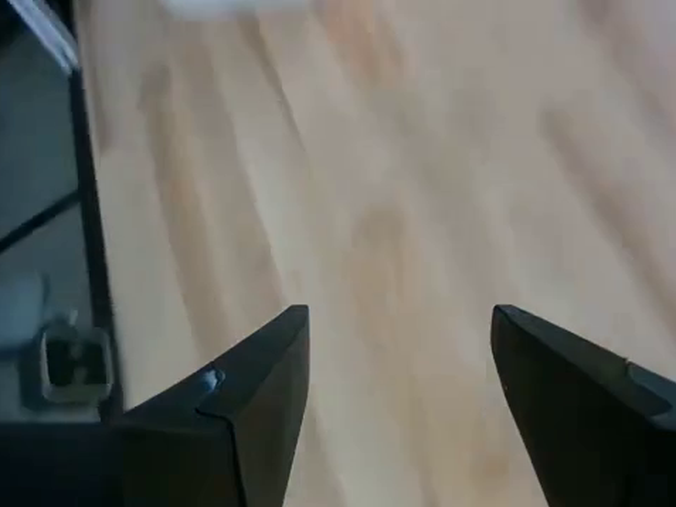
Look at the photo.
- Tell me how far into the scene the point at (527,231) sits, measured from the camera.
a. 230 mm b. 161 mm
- a
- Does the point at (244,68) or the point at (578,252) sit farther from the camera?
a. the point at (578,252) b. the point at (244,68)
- b
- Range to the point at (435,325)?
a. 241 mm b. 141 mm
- a
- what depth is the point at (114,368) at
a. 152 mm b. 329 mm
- b
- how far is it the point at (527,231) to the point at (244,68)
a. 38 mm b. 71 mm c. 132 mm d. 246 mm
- d
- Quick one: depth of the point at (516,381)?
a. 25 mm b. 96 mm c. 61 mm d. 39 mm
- b
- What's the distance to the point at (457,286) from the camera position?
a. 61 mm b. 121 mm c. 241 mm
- c
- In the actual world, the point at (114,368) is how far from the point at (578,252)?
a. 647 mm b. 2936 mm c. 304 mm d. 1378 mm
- c
